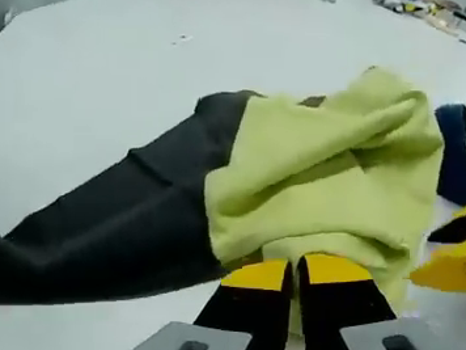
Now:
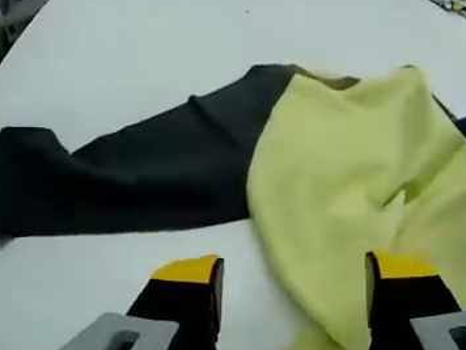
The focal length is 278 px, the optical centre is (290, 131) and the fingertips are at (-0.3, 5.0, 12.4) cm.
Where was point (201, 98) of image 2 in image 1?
[143, 149]
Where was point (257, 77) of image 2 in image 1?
[208, 111]
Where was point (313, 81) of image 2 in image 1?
[271, 105]
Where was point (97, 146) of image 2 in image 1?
[31, 224]
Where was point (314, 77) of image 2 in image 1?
[268, 102]
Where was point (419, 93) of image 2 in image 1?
[392, 94]
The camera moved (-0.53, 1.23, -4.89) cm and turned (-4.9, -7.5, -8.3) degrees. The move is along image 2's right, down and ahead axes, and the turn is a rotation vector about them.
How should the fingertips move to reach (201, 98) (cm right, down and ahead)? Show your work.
In image 1: (143, 149)
Lens distortion: too large to triangulate
Depth ≈ 29.3 cm
Right of the camera ≈ -9.7 cm
Down from the camera ≈ -3.7 cm
From the fingertips = (right, down, depth) - fingertips = (-9.7, -3.7, 29.3) - (-0.3, 5.0, 12.4) = (-9.4, -8.7, 16.9) cm
If I closed now, would that point be between the fingertips? no
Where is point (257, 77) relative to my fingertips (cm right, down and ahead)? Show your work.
In image 1: (208, 111)
Lens distortion: small
Without the rotation = (208, 111) rotated by (4.9, 7.5, 8.3) degrees = (251, 79)
Parallax in x = 251 - 257 = -6 px, too small to triangulate
Depth ≈ 33.2 cm
Right of the camera = (x - centre x) × depth / focal length = (257 - 290) × 33.2 / 278 = -3.9 cm
Down from the camera = (y - centre y) × depth / focal length = (77 - 131) × 33.2 / 278 = -6.4 cm
From the fingertips = (right, down, depth) - fingertips = (-3.9, -6.4, 33.2) - (-0.3, 5.0, 12.4) = (-3.6, -11.4, 20.8) cm
If I closed now, would that point be between the fingertips? no
